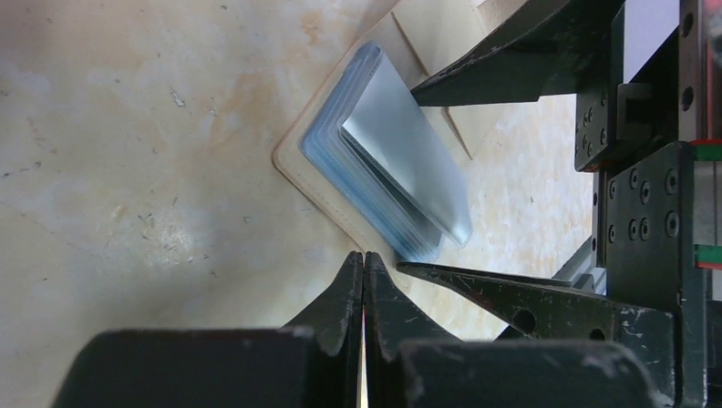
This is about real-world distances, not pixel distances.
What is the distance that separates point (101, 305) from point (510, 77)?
6.88 inches

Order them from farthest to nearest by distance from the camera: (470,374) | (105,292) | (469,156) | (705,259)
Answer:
(469,156) → (105,292) → (705,259) → (470,374)

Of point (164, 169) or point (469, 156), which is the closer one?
point (164, 169)

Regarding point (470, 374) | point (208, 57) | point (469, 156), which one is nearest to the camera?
point (470, 374)

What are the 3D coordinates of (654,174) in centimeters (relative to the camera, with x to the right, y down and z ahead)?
(7.7, -0.8, 10.2)

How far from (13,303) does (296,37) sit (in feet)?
0.428

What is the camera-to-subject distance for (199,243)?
0.130m

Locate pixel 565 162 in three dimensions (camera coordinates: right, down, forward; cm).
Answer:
(23.0, -4.7, 44.0)

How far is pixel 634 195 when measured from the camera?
0.371 ft

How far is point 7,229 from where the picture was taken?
0.096 metres

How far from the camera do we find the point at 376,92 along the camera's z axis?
0.173m

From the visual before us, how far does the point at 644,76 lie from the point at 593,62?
0.024 metres

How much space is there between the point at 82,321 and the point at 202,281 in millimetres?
34

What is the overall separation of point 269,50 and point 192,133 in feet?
0.158

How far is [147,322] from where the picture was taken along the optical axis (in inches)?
4.62

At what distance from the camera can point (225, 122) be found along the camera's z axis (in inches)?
5.50

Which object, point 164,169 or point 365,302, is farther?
point 164,169

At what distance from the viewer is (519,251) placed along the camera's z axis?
12.92 inches

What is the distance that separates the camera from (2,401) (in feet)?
0.307

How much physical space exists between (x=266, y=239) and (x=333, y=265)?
0.120 feet

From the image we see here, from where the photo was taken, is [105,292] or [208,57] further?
[208,57]

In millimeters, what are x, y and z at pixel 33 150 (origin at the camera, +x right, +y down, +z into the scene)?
(-84, -14, 100)

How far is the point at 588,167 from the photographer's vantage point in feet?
0.545
